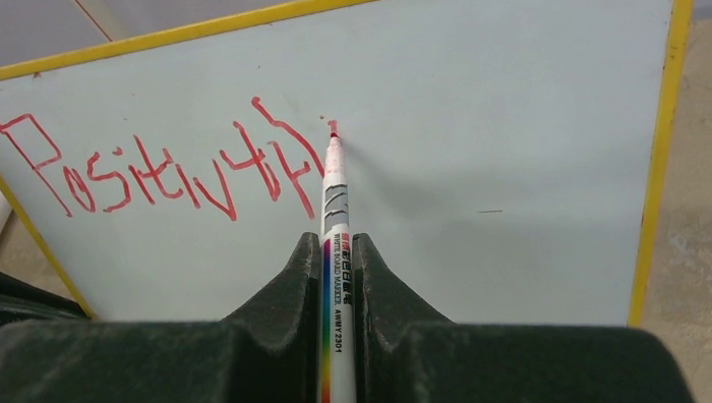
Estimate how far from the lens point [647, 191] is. 7.9 in
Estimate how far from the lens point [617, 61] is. 7.0 in
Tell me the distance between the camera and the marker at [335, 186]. 6.2 in
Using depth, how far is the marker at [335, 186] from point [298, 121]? 2.6 in
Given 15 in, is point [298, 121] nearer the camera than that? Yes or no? yes
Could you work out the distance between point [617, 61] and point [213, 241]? 8.7 in
